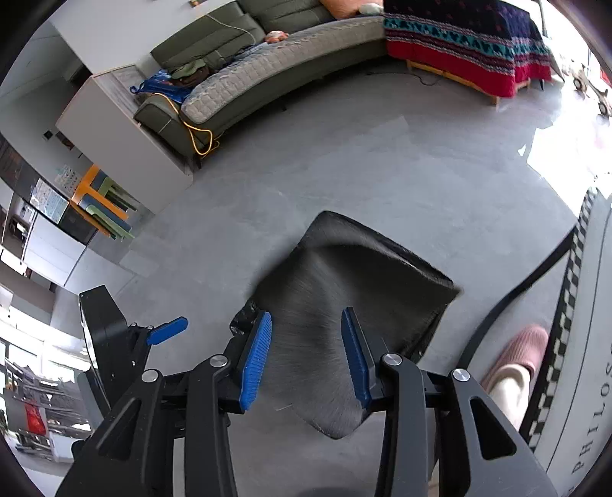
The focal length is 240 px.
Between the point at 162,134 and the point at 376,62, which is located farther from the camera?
the point at 376,62

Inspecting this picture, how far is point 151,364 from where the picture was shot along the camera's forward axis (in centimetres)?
79.3

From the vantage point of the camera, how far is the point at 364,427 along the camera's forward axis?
461mm

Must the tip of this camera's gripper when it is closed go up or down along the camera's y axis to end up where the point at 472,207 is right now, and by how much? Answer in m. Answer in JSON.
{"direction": "up", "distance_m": 0.197}

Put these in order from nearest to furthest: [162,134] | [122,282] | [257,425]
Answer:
[257,425] → [162,134] → [122,282]

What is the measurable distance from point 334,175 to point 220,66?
1.192m

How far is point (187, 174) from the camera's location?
1.218m

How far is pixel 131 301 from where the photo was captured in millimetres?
1030

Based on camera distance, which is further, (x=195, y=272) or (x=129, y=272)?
(x=129, y=272)

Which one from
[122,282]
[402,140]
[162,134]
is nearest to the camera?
[402,140]

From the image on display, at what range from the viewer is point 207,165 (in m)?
1.301

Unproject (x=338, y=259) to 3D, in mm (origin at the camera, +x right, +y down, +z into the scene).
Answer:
(63, 3, 468)

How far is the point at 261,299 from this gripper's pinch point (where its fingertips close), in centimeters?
37.9

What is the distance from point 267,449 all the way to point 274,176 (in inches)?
40.82

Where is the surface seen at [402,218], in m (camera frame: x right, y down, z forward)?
(0.299, -0.123, 0.686)

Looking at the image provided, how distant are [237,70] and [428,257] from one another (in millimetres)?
1232

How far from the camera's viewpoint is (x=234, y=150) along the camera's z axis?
125.6cm

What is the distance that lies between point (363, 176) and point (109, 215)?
4.810 feet

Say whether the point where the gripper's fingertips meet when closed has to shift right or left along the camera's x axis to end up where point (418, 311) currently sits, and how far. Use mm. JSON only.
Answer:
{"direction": "right", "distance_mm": 189}

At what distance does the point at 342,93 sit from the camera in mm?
1168

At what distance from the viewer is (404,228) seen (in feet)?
2.189

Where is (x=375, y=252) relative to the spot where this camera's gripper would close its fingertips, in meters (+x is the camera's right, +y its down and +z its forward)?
(0.127, -0.047, 0.299)

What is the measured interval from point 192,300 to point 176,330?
2.072 ft

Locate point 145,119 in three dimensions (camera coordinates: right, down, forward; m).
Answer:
(-0.855, -0.730, 0.858)

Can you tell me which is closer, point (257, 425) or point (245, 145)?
point (257, 425)

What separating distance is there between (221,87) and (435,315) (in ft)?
4.338

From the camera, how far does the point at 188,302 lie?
0.854m
